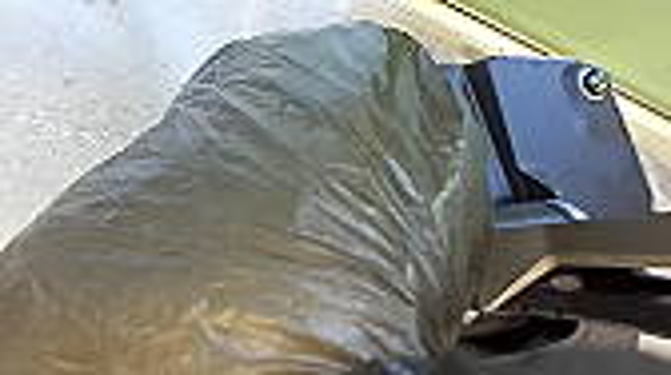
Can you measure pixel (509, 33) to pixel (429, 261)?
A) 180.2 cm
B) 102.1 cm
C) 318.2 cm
B
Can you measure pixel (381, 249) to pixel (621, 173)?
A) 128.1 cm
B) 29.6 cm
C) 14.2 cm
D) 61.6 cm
D
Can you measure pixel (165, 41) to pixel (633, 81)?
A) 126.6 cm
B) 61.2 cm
A
